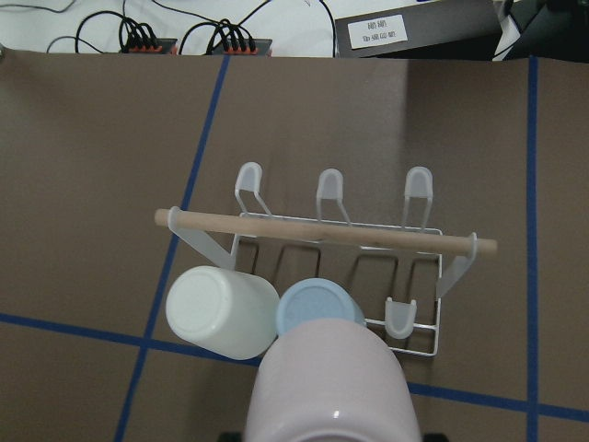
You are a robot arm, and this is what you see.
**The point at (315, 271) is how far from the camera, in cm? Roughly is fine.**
47 cm

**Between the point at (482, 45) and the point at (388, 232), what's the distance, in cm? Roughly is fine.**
45 cm

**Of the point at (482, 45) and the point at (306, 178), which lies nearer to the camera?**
The point at (306, 178)

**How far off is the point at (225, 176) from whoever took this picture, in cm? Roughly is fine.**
53 cm

